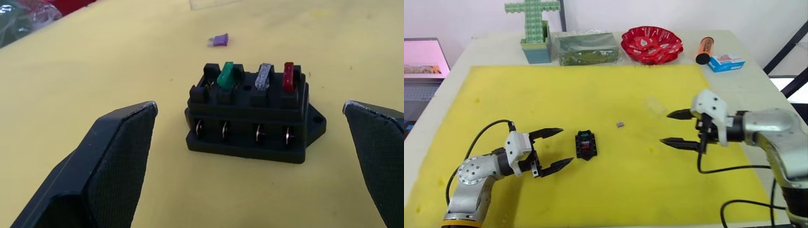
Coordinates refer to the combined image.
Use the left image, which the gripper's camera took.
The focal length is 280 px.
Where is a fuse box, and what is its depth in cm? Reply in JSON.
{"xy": [249, 123], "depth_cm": 14.6}
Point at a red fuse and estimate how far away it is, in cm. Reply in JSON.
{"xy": [288, 76], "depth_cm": 13.9}
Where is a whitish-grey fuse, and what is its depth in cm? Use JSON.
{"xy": [263, 76], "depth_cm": 14.5}
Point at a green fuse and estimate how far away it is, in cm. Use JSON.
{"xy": [227, 75], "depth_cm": 14.9}
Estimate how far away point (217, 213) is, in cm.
11.9
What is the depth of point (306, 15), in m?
0.28
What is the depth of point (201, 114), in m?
0.15
